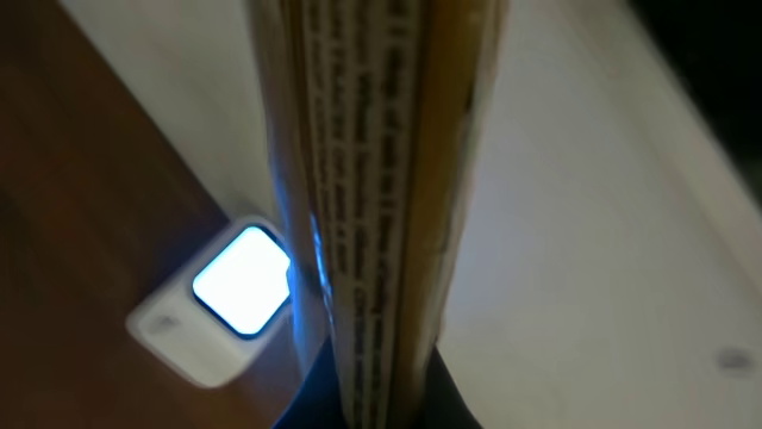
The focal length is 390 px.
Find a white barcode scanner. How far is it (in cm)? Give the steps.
Pixel: (210, 317)
Opposite edges: (164, 362), (284, 253)
Span in the image = sqrt((284 - 164)^2 + (362 - 253)^2) = 162 px
Actual span ≈ 13.2 cm
Distance = focal length * actual span / span in the image = 390 * 13.2 / 162 = 31.8 cm
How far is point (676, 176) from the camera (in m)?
0.226
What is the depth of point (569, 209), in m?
0.261
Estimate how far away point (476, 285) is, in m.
0.319
